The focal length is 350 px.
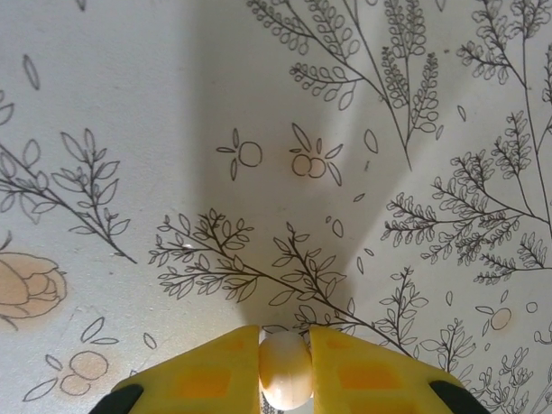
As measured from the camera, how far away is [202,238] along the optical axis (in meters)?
0.083

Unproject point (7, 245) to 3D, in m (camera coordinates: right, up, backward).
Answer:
(-0.055, -0.008, -0.072)

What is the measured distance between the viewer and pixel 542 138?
0.103 metres

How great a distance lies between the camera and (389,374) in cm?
6.8

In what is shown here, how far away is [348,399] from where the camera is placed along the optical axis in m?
0.058

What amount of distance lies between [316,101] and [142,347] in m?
0.073

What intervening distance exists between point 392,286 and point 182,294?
6.0 centimetres

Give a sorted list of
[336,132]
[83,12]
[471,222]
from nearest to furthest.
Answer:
[83,12] < [336,132] < [471,222]

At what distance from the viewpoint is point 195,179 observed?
0.079m

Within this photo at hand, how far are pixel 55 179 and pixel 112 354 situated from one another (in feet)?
0.145

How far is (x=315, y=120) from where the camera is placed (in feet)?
0.269

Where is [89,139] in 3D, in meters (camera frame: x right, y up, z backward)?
(-0.037, 0.014, -0.070)

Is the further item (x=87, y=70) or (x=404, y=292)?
(x=404, y=292)

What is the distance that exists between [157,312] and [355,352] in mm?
48

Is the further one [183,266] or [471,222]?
[471,222]

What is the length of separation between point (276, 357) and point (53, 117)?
7.1 cm

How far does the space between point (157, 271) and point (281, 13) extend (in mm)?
63

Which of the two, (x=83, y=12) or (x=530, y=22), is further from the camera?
(x=530, y=22)

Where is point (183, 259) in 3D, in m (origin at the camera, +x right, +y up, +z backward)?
(-0.022, -0.012, -0.083)

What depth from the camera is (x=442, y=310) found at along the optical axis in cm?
11.3

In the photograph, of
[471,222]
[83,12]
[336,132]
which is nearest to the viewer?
[83,12]

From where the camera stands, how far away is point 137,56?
0.224ft

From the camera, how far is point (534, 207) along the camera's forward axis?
11.1 centimetres
